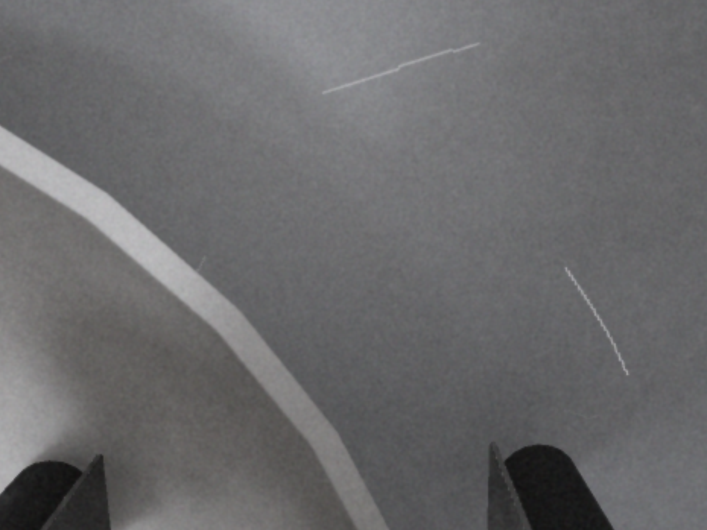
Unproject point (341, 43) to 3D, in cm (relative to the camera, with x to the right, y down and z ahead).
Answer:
(-0.2, -3.2, 9.5)

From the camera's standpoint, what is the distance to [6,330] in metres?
0.096

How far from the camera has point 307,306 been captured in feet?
0.346

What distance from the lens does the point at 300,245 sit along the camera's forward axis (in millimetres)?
103

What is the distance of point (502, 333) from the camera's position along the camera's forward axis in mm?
108

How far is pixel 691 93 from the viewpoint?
99mm

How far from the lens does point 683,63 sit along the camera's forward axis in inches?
3.84

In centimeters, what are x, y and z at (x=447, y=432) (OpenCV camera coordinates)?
(1.6, 2.8, 11.2)

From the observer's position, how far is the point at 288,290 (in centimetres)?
10.5

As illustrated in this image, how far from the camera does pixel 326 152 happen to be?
0.326ft

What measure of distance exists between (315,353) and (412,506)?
1.30 inches

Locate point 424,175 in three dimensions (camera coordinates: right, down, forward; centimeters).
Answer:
(1.1, -1.4, 10.1)

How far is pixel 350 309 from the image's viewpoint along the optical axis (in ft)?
0.347
